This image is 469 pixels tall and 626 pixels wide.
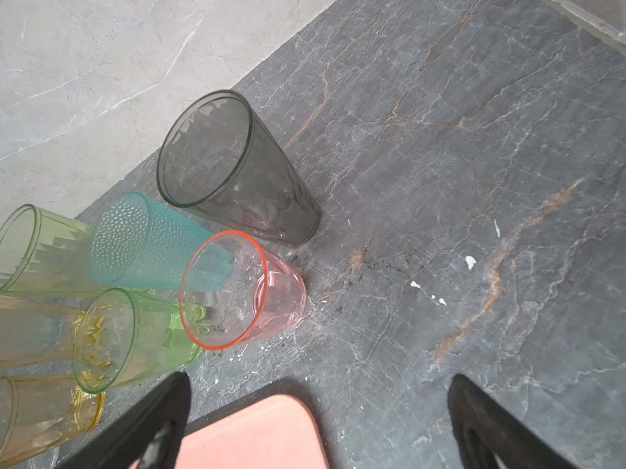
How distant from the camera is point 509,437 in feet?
0.206

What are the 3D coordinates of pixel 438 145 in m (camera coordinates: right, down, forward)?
(0.122, -0.081, 0.254)

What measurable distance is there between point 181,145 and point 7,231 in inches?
9.38

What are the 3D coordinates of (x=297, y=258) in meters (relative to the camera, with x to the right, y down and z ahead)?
(-0.017, 0.024, 0.285)

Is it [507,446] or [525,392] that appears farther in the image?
[525,392]

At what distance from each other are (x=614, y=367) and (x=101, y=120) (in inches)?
24.92

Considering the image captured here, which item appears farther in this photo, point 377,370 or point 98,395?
point 98,395

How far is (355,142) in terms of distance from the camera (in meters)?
0.296

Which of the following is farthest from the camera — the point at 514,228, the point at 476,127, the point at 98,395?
the point at 98,395

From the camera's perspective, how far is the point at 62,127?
1.335 feet

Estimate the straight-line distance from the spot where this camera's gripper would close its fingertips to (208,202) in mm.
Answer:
119

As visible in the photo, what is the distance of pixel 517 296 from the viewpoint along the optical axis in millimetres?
196

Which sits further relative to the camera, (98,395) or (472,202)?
(98,395)

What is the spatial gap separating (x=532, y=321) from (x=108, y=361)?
37.4 cm

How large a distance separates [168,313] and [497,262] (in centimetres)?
30.1

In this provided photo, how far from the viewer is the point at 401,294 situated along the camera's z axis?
230 mm

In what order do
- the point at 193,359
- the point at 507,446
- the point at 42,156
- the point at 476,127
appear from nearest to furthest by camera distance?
the point at 507,446 < the point at 476,127 < the point at 193,359 < the point at 42,156

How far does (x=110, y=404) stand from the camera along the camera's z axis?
341mm

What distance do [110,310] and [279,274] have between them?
0.645 feet

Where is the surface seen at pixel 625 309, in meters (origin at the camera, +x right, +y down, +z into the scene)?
(0.206, 0.046, 0.170)

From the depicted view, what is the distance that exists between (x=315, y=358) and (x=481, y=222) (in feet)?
0.609

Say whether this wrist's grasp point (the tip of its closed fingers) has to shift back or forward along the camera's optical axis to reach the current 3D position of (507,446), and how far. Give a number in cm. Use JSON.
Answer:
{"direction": "back", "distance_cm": 3.1}

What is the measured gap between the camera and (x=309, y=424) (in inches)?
8.92

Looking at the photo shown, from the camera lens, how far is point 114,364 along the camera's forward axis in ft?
0.868

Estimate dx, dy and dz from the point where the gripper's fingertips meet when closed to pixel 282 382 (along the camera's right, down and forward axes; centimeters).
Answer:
(-3.0, 8.2, 15.8)

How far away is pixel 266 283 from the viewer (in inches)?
7.26

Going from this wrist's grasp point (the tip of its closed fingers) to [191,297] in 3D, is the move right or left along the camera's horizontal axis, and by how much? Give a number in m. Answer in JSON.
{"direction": "left", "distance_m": 0.101}
